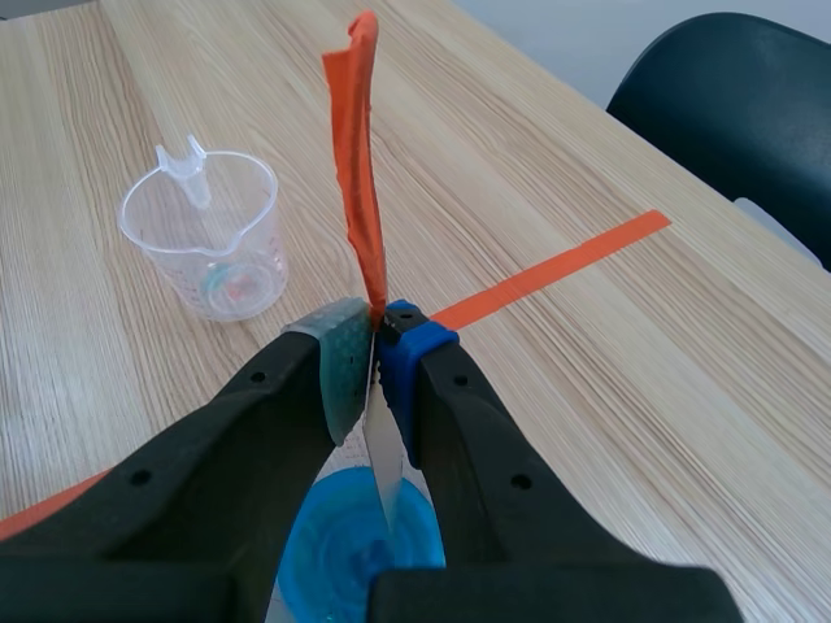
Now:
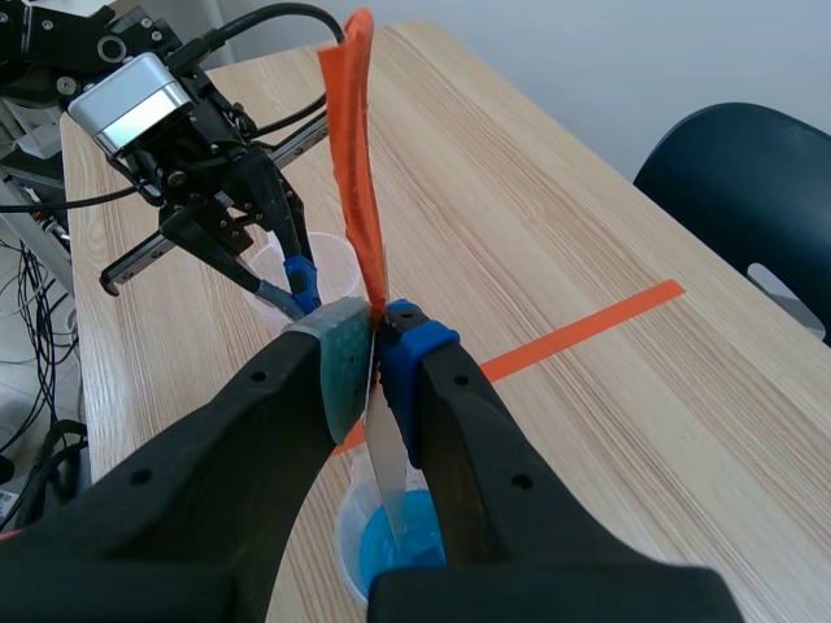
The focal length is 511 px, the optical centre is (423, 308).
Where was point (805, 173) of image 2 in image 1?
[800, 87]
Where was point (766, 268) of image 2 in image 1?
[754, 202]
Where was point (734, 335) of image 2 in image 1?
[730, 269]
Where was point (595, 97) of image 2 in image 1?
[556, 39]
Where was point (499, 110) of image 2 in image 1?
[451, 37]
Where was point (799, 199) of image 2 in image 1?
[793, 117]
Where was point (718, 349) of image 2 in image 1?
[714, 286]
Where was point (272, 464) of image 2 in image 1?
on the gripper
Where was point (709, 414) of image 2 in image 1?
[710, 360]
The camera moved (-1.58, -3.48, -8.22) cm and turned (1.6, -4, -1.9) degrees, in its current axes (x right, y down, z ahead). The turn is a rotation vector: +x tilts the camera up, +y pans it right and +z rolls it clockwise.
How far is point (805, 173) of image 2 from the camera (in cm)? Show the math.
In image 1: (800, 87)
Lens distortion: small
With the camera's turn undone = (800, 87) rotated by (-1.6, 4, 1.9) degrees = (861, 105)
Parallax in y = 105 - 173 = -68 px
Pixels from centre = 105 - 308 = -203 px
Depth = (focal length * move down - pixels from centre * move ahead) / parallax = (511 * (-3.48) - (-203) * (-8.22)) / (-68) = (-1778.28 - 1668.66) / (-68) = -3446.94 / (-68) = 50.7 cm
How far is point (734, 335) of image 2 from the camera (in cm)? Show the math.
In image 1: (730, 269)
Lens distortion: small
With the camera's turn undone = (730, 269) rotated by (-1.6, 4, 1.9) degrees = (781, 293)
Parallax in x = 781 - 734 = 47 px
Pixels from centre = 781 - 423 = 358 px
Depth = (focal length * move right - pixels from centre * move ahead) / parallax = (511 * (-1.58) - 358 * (-8.22)) / 47 = (-807.38 - (-2942.76)) / 47 = 2135.38 / 47 = 45.4 cm
